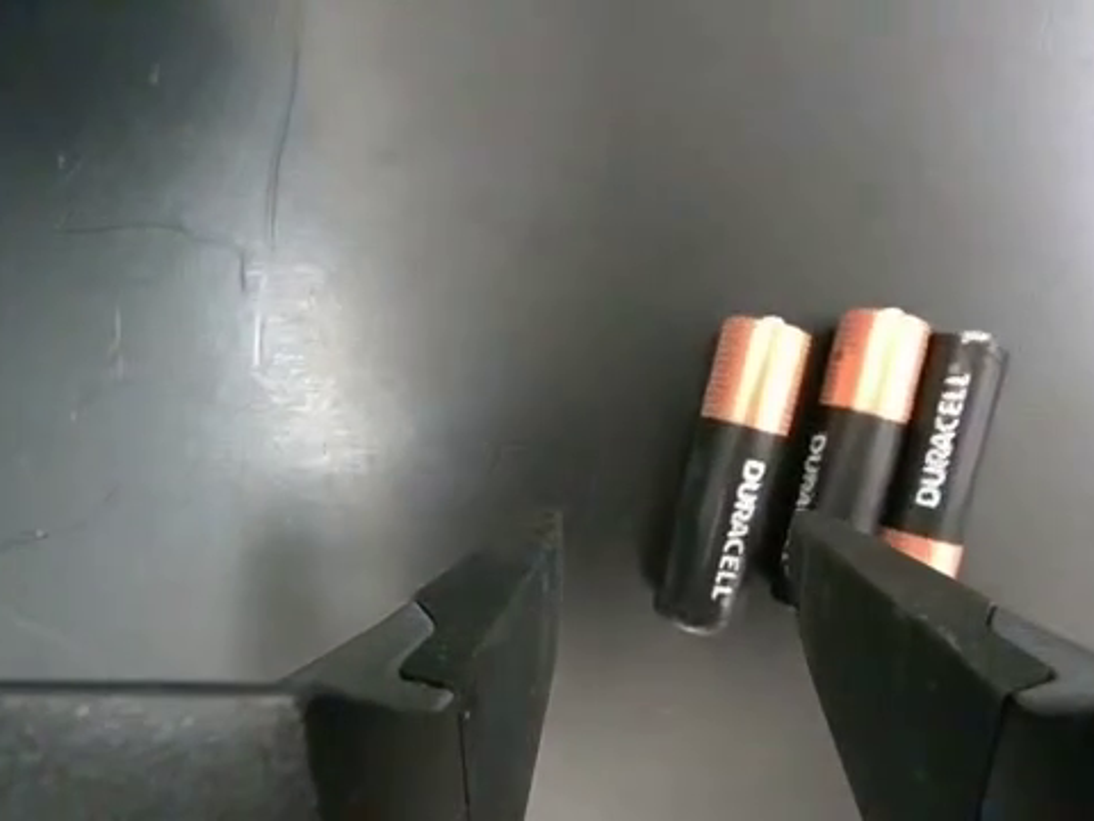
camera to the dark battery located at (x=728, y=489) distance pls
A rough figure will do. Maybe 117mm.
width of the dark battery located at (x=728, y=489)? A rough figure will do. Roughly 15mm.
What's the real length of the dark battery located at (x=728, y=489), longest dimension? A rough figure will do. Best guess, 51mm.
